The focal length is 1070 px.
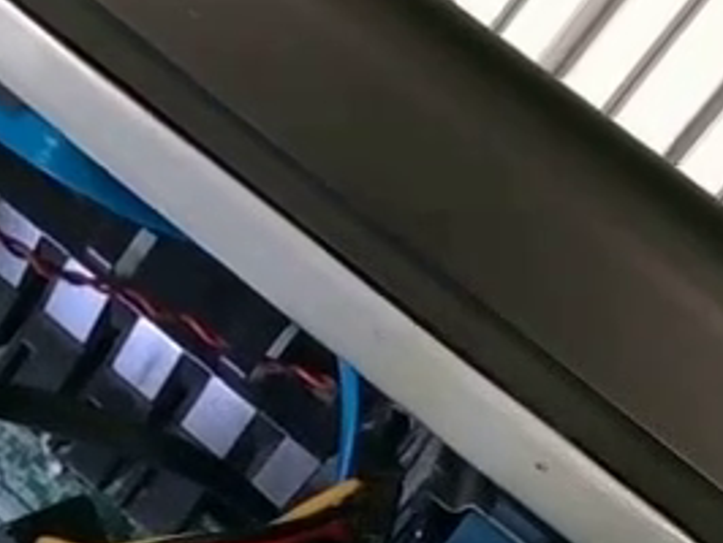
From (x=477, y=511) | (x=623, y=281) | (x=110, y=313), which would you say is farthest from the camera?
(x=110, y=313)

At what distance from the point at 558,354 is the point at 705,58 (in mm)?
193

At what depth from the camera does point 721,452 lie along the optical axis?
0.474 feet

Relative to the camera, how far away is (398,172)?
0.149m

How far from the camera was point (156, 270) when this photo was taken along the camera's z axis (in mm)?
222

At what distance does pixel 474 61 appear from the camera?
151mm

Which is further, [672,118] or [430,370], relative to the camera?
[672,118]

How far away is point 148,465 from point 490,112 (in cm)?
13.0

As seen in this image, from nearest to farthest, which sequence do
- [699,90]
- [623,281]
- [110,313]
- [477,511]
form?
[623,281] → [477,511] → [110,313] → [699,90]

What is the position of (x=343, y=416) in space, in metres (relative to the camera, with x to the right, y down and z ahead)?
(-0.004, 0.029, 0.214)

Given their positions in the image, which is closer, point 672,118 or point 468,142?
point 468,142

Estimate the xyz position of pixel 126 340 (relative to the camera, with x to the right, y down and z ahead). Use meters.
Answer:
(-0.052, 0.015, 0.235)

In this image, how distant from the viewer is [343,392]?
0.690 feet

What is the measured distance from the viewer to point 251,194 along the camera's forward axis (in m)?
0.153

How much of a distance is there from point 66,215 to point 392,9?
0.354ft

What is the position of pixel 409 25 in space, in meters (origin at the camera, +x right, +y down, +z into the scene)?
(0.006, -0.034, 0.151)

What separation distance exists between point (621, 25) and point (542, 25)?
22 millimetres

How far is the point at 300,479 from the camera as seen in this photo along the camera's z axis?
8.96 inches

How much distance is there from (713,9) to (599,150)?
0.184 metres

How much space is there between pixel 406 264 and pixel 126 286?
88mm

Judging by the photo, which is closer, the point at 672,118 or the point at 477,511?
the point at 477,511

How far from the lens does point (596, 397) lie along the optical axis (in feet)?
0.484

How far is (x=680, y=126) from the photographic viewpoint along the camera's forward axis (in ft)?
1.028
